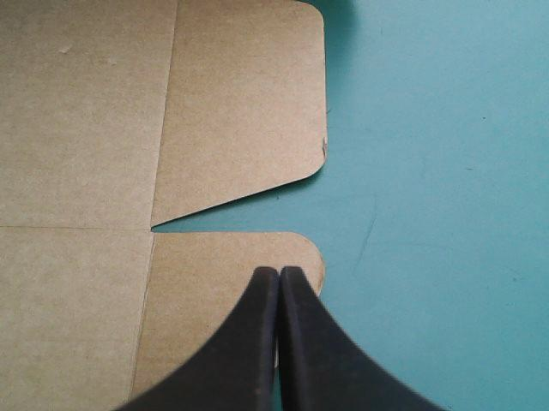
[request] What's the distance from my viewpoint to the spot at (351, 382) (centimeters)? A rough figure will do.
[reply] It's about 7 cm away.
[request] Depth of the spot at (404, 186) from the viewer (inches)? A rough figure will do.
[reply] 8 in, roughly.
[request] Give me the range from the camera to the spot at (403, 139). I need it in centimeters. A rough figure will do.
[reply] 23 cm or so.
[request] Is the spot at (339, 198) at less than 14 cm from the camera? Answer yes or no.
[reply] No
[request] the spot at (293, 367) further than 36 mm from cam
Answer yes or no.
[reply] Yes
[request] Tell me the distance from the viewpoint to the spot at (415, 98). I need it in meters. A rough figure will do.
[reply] I'd estimate 0.24 m.
